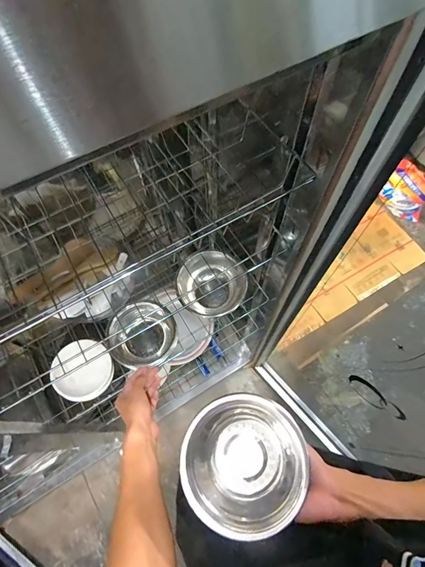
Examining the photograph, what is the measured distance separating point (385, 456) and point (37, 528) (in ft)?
4.59

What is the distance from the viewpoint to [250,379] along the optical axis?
1.41m

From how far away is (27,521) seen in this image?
3.838 ft

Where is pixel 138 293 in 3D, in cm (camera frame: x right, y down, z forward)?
(-18.4, 2.6, 77.9)

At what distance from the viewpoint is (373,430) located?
1.29 meters

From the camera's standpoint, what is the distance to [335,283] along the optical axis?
5.180 ft

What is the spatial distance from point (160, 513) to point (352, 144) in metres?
0.50

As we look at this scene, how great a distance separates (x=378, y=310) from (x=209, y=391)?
36.41 inches

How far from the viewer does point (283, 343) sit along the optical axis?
145.8 centimetres

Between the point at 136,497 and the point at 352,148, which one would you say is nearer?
the point at 352,148

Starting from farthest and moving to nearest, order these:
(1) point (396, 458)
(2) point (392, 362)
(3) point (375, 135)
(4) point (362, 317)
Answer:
(4) point (362, 317) > (2) point (392, 362) > (1) point (396, 458) > (3) point (375, 135)

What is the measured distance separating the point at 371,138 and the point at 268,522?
425mm

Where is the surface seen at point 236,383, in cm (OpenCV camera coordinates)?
(11.0, 45.2, 140.9)

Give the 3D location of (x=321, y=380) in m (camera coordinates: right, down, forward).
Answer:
(0.485, 0.432, 1.386)

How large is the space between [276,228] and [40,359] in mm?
848

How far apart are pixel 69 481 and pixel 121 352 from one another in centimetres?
89.8

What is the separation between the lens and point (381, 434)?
1283 mm

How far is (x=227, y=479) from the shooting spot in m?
0.41

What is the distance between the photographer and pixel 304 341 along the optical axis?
4.856ft

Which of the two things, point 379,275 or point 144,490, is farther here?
point 379,275

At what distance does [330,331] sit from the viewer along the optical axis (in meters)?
1.50

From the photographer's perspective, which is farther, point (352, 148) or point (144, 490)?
point (144, 490)

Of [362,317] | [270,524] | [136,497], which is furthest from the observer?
[362,317]
